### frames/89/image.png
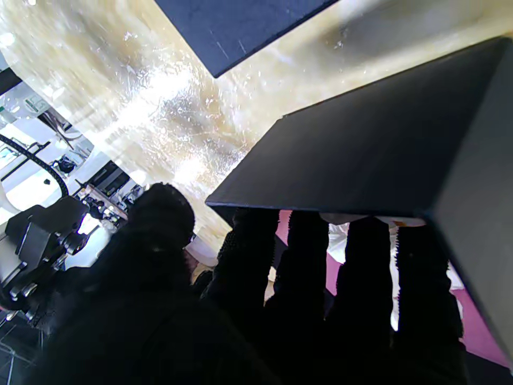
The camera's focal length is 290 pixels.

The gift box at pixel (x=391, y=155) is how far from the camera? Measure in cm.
8
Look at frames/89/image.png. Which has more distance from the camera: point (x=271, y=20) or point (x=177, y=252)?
point (x=271, y=20)
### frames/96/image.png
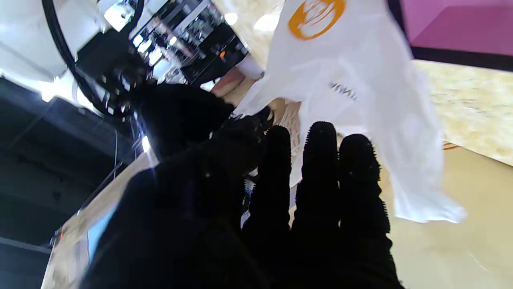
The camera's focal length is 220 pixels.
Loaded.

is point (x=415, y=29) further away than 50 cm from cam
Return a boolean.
False
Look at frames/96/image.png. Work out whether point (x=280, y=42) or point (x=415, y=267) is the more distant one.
point (x=415, y=267)
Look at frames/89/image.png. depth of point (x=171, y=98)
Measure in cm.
28
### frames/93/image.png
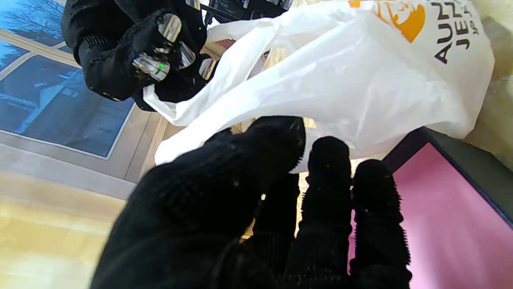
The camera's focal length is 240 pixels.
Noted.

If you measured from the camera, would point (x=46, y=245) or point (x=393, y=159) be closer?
point (x=393, y=159)
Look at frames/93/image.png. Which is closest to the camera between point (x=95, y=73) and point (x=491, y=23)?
point (x=95, y=73)
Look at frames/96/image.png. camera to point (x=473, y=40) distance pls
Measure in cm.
18
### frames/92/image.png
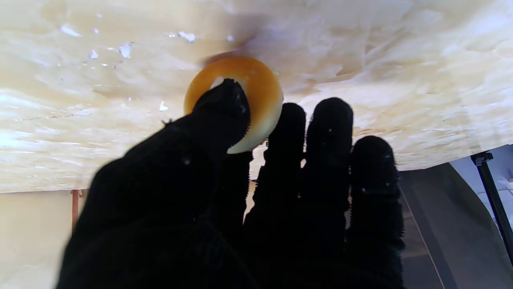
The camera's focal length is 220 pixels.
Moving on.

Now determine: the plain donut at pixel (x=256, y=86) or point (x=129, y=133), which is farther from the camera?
point (x=129, y=133)
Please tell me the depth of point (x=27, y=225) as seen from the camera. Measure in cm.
43
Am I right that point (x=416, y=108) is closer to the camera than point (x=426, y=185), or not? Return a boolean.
True
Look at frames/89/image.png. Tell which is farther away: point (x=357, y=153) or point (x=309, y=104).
point (x=309, y=104)
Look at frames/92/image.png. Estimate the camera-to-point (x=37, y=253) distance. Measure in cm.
42
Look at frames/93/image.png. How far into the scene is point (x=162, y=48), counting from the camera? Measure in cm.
13
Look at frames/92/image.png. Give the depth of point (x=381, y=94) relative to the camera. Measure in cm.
16
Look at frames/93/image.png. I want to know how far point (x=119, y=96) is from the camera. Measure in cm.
14
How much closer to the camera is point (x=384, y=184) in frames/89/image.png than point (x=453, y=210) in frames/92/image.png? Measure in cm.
43
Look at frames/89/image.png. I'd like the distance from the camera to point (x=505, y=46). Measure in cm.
9
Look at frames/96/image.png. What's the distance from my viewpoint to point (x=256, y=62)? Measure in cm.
87
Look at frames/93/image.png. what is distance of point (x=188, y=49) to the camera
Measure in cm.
15
